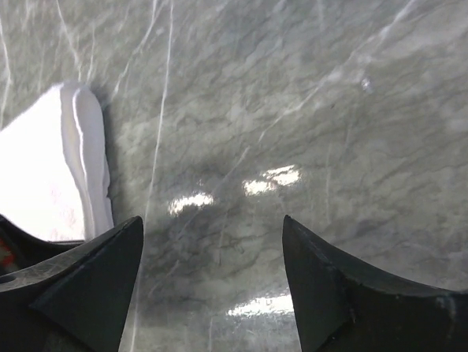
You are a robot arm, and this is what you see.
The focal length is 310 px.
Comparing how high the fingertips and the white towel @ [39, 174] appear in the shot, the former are lower.
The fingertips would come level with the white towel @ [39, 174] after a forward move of 12.6 centimeters.
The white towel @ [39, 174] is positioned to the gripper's left.
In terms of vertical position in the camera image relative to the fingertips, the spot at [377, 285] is further down.
